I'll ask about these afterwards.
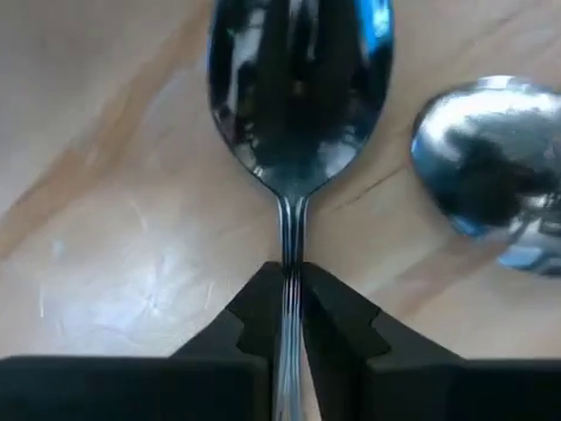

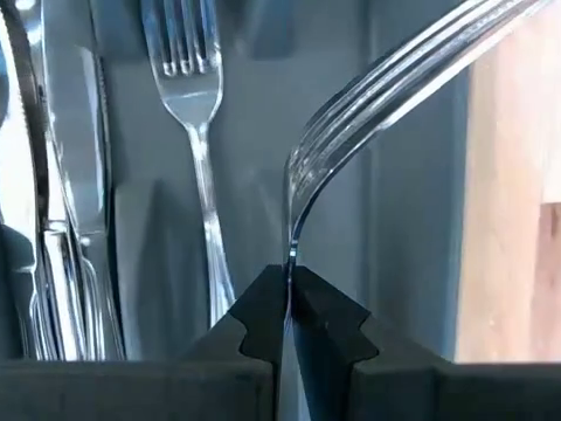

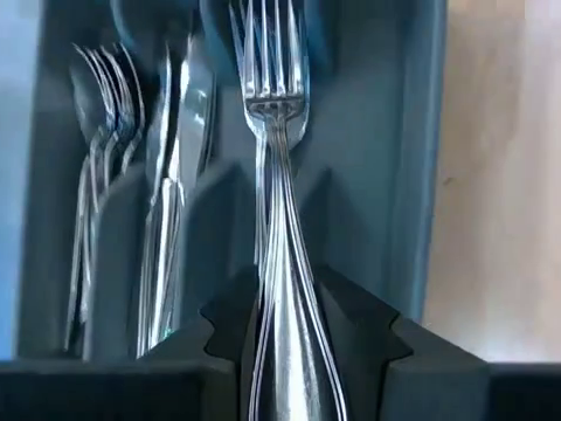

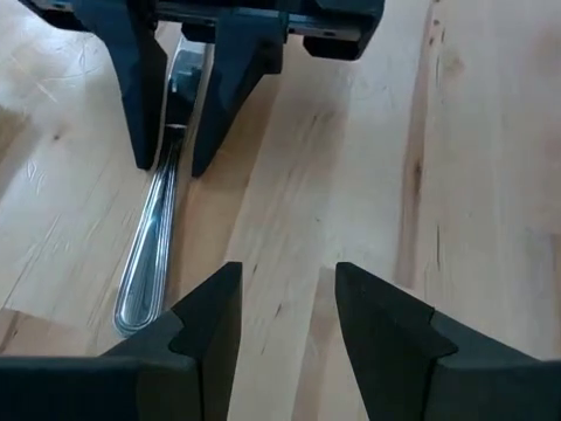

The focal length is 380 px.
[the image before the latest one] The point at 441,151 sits 21 centimetres from the camera.
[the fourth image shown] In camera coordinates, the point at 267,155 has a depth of 20 centimetres.
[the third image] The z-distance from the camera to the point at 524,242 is 19 centimetres.
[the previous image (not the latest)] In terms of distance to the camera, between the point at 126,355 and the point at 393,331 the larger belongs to the point at 126,355.
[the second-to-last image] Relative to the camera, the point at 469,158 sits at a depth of 20 centimetres.
